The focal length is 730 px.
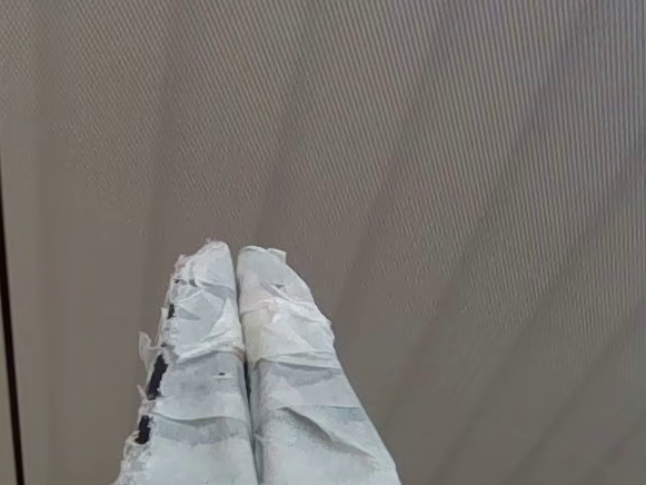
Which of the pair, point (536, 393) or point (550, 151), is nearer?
point (550, 151)

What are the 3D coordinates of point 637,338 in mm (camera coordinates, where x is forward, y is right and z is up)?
(378, 147, -48)

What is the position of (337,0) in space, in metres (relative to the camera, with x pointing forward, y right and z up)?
(0.253, 0.003, 0.080)

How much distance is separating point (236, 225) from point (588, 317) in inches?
6.90

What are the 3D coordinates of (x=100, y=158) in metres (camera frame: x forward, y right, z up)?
(0.271, -0.086, 0.033)

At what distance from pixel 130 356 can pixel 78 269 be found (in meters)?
0.06

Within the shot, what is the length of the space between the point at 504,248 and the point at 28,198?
0.661 ft

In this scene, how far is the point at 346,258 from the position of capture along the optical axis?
1.052 feet

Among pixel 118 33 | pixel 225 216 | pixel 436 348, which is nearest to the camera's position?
pixel 118 33

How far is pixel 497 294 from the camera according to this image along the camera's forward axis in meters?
0.35

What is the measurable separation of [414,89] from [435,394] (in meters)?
0.17

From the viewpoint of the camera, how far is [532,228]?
326 mm

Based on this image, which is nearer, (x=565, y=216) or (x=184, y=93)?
(x=184, y=93)

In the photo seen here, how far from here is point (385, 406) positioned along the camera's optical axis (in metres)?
0.39

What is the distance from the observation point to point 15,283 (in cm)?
29.9

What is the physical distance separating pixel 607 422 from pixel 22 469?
326 mm

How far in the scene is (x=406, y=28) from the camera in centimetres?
26.4

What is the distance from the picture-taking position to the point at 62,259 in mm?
296

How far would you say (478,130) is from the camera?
11.55 inches

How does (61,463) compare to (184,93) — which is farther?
(61,463)

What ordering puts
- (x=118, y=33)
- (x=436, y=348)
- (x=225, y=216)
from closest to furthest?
(x=118, y=33) < (x=225, y=216) < (x=436, y=348)

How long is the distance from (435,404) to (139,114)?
22.2 cm

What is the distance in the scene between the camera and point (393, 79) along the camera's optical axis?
27.4 centimetres
